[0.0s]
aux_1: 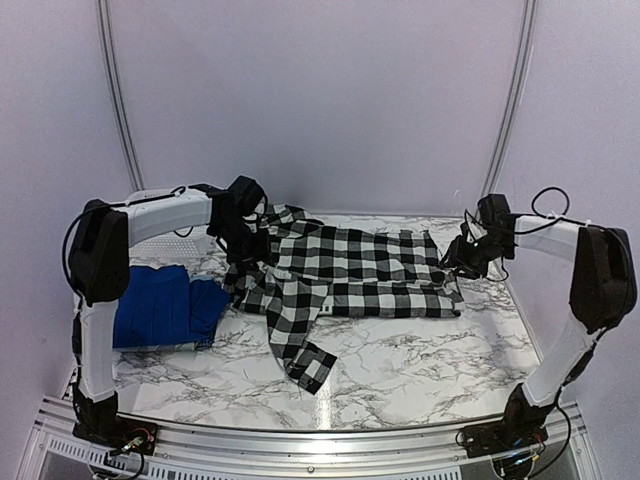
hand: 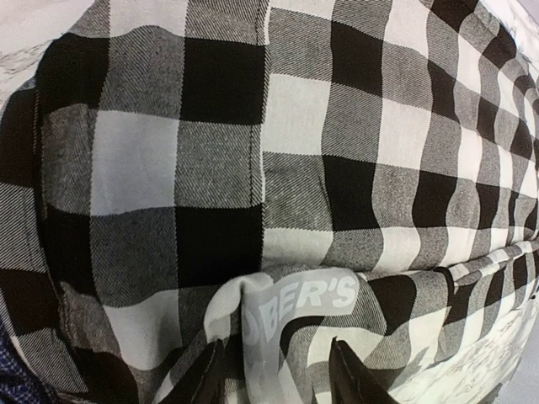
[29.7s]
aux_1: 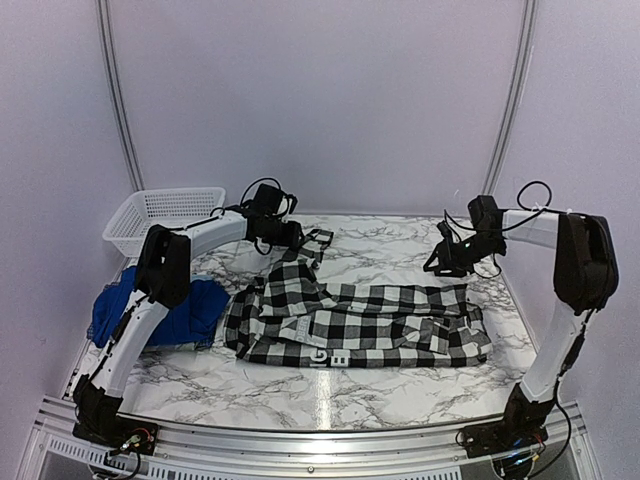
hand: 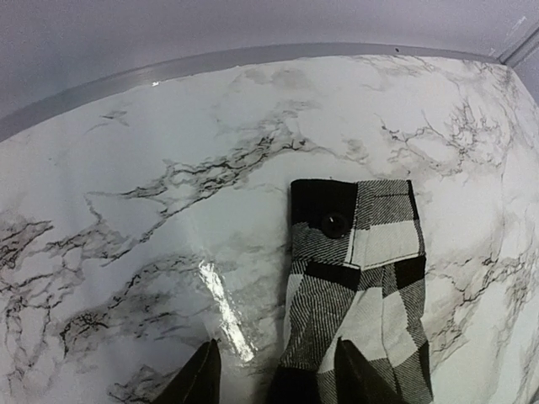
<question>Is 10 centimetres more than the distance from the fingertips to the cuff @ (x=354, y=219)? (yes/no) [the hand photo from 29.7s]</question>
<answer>Yes</answer>
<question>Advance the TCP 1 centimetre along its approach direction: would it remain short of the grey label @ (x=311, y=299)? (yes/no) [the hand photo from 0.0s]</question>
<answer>Yes</answer>
